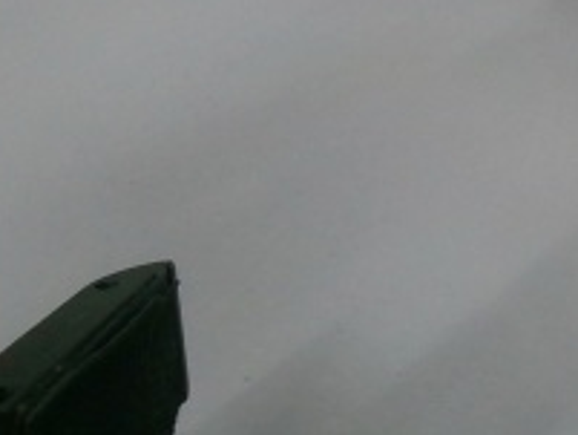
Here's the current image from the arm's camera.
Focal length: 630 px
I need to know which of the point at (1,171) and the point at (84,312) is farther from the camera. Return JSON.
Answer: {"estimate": "point at (1,171)"}
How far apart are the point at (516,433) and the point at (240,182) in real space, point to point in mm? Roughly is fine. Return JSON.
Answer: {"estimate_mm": 85}
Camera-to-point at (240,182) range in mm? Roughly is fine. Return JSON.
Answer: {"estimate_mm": 155}
